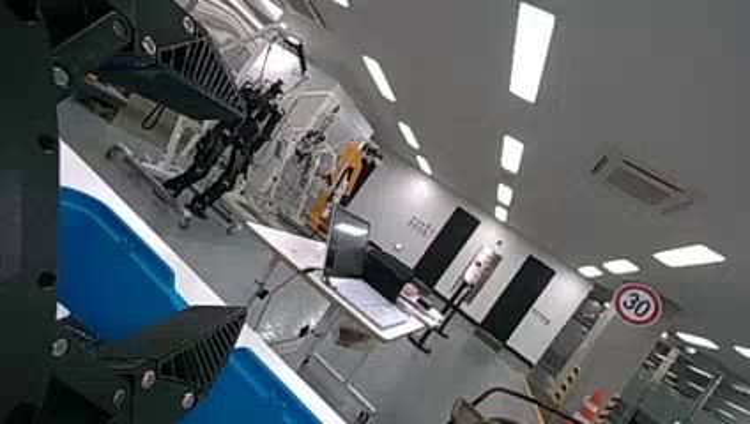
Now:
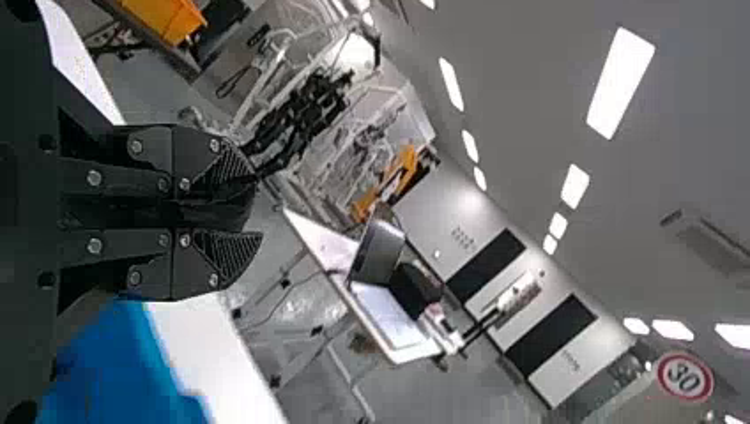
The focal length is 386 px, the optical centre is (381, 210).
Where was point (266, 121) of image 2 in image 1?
[203, 143]
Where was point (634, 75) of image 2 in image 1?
[542, 41]
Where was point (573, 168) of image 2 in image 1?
[507, 138]
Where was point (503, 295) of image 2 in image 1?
[467, 271]
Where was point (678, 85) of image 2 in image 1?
[581, 45]
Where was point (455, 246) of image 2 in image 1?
[414, 234]
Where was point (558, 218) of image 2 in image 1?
[502, 187]
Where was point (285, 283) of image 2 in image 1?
[263, 293]
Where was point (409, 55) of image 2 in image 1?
[332, 56]
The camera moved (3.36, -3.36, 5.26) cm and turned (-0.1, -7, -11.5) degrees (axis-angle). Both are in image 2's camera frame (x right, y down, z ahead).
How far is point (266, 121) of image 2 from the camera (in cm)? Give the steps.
In image 1: (203, 143)
Lens distortion: small
With the camera's turn undone = (203, 143) rotated by (0.1, 7, 11.5) degrees = (273, 117)
Disparity in x = 273 − 266 = 7 px, too small to triangulate
Depth ≈ 326.0 cm
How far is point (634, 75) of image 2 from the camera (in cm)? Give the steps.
In image 1: (542, 41)
Lens distortion: small
With the camera's turn undone = (542, 41) rotated by (0.1, 7, 11.5) degrees = (634, 72)
Disparity in y = 72 − 75 = -3 px, too small to triangulate
Depth ≈ 253.5 cm
